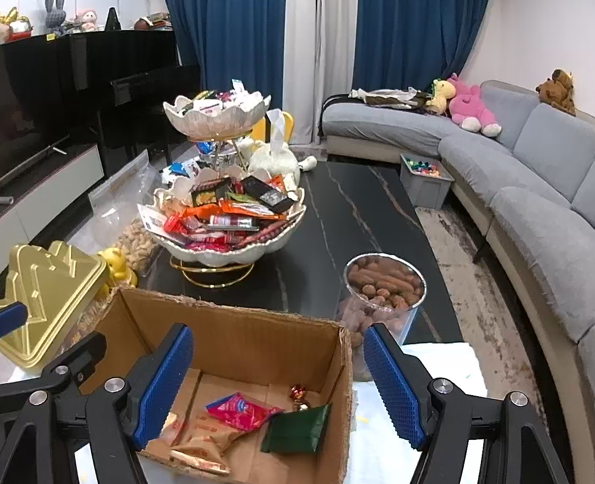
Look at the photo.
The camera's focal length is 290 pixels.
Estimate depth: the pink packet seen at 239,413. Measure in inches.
10.5 inches
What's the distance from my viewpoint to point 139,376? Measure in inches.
3.1 inches
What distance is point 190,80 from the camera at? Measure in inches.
79.4 inches
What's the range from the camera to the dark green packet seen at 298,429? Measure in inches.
9.5 inches
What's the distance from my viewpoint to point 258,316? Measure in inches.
9.8 inches
